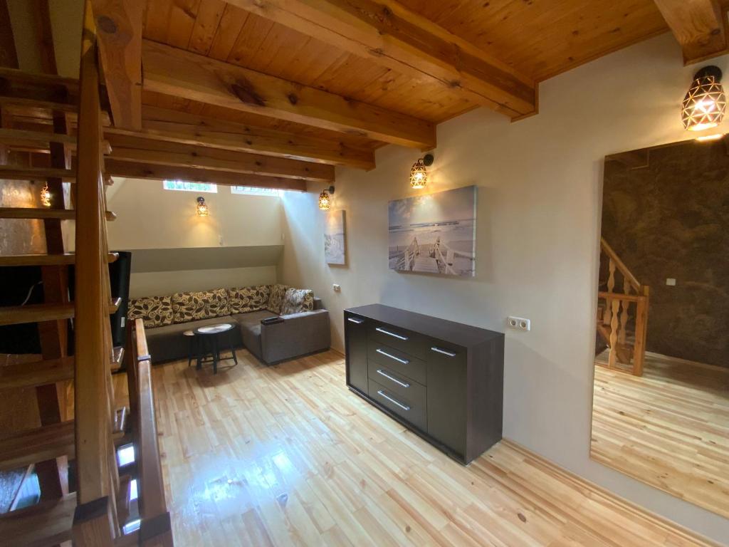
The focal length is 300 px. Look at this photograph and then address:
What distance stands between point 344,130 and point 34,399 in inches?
98.6

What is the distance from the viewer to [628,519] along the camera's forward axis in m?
1.67

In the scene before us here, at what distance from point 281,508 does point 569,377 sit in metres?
1.96

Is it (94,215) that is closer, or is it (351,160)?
(94,215)

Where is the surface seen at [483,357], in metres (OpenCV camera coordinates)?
(0.84, 0.59, 2.12)

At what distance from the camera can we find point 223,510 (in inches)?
71.0

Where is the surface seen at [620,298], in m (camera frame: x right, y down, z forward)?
(1.46, 0.14, 1.73)

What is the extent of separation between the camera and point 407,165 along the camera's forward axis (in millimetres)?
2969

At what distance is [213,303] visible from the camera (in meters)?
5.03

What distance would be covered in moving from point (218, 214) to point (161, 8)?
13.2ft

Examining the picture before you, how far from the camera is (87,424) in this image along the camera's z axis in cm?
84

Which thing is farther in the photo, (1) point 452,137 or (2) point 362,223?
(2) point 362,223

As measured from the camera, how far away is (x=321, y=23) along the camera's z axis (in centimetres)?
115

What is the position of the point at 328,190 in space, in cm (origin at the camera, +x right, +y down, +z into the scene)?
(-49, -114, 416)

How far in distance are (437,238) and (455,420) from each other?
4.69 feet

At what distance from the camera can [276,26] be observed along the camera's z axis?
141 centimetres

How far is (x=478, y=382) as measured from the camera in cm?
210

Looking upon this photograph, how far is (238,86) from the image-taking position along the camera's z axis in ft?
5.68

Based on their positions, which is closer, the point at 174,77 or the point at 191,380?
the point at 174,77

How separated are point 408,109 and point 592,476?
2803mm

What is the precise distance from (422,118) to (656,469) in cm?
276

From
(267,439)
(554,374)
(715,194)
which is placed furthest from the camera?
(267,439)

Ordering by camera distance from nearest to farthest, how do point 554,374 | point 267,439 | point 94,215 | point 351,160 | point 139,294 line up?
point 94,215, point 554,374, point 267,439, point 351,160, point 139,294
